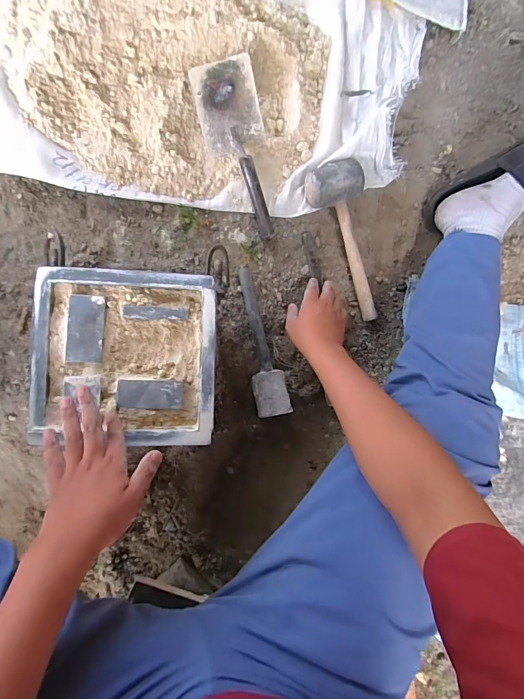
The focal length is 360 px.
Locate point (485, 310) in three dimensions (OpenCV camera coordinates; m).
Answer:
(0.345, -0.060, 0.561)

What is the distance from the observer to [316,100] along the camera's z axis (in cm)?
70.1

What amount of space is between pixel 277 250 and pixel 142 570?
1.971ft

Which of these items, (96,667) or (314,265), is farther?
(314,265)

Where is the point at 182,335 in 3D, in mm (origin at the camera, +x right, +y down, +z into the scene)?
(-115, -20, 528)

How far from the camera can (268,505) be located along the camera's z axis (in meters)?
0.653

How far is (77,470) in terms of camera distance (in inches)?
16.29

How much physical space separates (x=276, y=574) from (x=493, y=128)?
0.927 metres

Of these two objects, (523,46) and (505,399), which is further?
(523,46)

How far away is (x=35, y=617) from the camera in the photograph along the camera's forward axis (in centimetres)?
30.7

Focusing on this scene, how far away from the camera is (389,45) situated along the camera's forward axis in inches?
28.51

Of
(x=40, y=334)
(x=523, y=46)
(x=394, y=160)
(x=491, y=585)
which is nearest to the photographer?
(x=491, y=585)

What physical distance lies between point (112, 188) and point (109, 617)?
2.038ft

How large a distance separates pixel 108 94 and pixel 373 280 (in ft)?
1.893

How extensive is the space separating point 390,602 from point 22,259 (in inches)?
28.31

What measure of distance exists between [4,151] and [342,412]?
0.672m

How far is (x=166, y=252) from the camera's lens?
0.647 meters

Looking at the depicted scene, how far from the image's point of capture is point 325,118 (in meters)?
0.701

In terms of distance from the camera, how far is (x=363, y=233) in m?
0.723

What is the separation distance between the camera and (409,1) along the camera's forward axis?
0.731 metres

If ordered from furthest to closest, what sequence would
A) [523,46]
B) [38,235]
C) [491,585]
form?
1. [523,46]
2. [38,235]
3. [491,585]

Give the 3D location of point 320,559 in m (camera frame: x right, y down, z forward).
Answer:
(0.067, 0.239, 0.415)

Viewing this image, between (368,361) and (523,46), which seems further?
(523,46)
